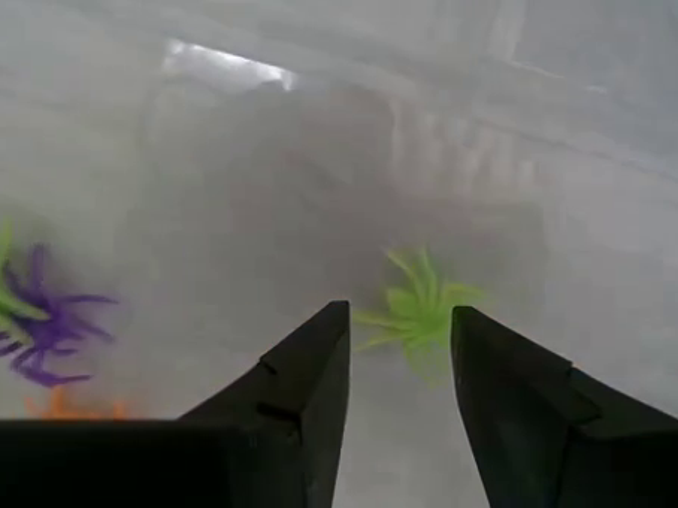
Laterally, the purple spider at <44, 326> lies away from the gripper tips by 3.2 inches to the left.
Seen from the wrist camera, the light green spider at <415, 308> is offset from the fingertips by 0.1 inches to the right.
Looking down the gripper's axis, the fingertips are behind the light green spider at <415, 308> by 0.2 inches.
